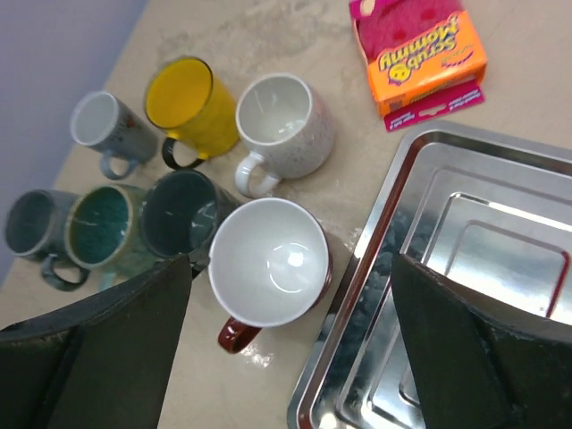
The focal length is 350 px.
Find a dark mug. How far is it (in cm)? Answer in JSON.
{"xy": [34, 225], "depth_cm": 41.4}
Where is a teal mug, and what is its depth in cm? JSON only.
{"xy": [102, 240], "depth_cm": 41.3}
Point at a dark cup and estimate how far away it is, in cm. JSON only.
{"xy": [185, 207], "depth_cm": 38.8}
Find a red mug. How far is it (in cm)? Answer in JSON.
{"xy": [271, 256], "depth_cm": 38.8}
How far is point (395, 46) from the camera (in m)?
0.357
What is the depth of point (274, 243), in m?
0.382
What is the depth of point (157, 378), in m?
0.113
